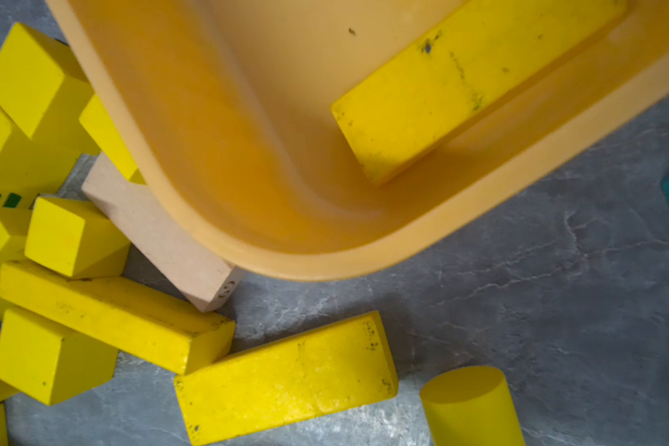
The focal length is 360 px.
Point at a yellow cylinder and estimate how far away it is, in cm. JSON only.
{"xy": [465, 399], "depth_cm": 11.2}
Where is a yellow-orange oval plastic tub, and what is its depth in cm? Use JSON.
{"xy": [219, 52], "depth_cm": 14.5}
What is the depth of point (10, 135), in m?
0.140
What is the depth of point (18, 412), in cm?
18.8
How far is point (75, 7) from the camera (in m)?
0.089
